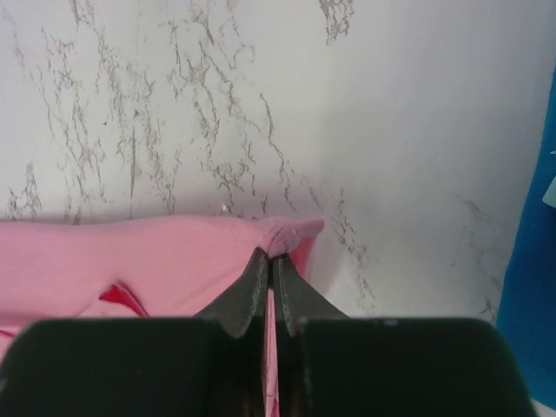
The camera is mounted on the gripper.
Query: Which is closer: the blue strip at pixel (529,287), the point at (253,298)?
1: the blue strip at pixel (529,287)
2: the point at (253,298)
Result: 2
Query: Give me the range from the camera to the point at (468,303).
1: 28 cm
2: 15 cm
Result: 2
Query: What's the camera depth reading for the point at (88,188)?
1: 14 cm
2: 28 cm
Result: 2
Query: i need the depth for the point at (299,335)
1: 3 cm
2: 4 cm
3: 6 cm
4: 2 cm
Result: 2
